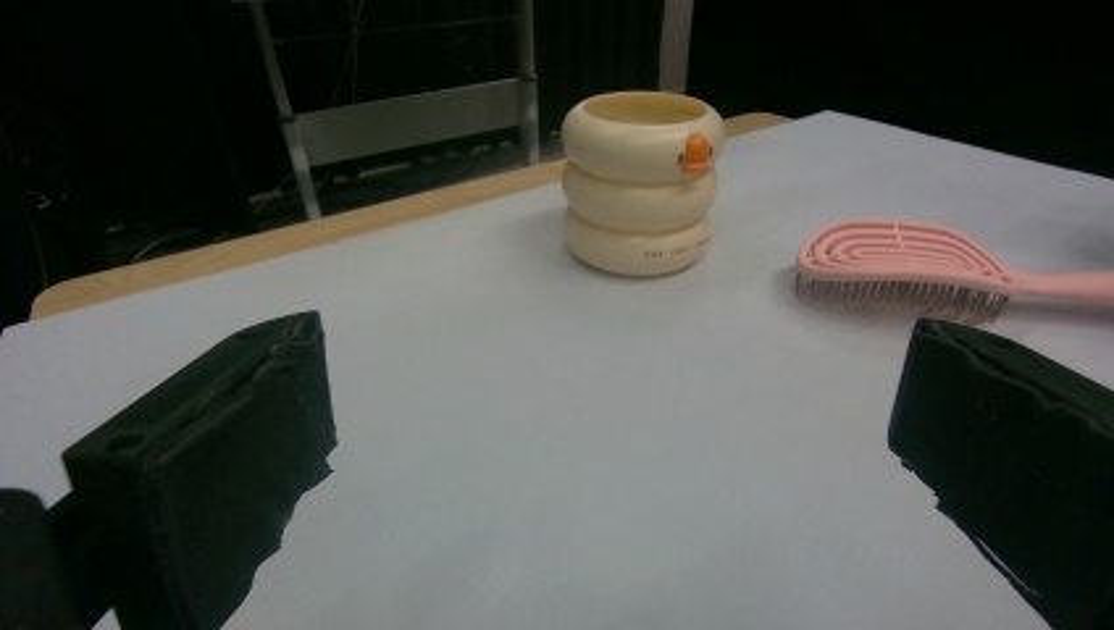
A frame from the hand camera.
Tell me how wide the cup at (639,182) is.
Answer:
The physical width of the cup at (639,182) comes out to 9.6 centimetres.
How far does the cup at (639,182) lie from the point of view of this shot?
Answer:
The distance between the lens and the cup at (639,182) is 33.8 centimetres.
